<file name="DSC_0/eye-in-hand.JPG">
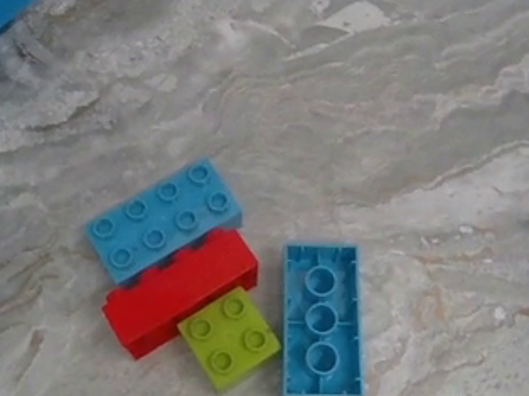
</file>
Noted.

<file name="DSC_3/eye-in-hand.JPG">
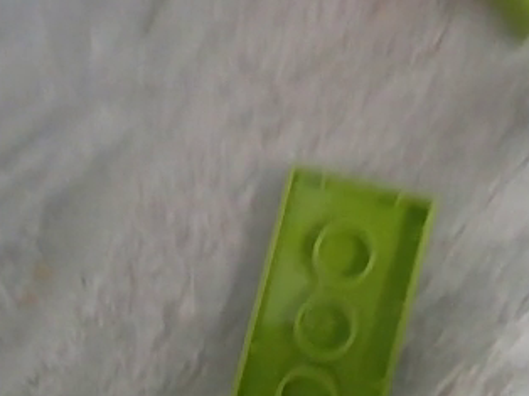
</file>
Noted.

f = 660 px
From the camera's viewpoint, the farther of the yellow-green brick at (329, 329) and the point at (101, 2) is the point at (101, 2).
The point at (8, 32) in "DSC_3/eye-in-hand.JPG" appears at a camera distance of 166 mm.
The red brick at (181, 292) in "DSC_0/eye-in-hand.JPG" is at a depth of 263 mm.
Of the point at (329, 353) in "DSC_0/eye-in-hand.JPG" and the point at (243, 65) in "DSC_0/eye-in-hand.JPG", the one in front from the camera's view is the point at (329, 353) in "DSC_0/eye-in-hand.JPG".
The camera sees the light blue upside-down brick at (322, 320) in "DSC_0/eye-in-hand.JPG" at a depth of 277 mm.
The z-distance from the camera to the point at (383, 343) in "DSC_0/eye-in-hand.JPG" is 288 mm.
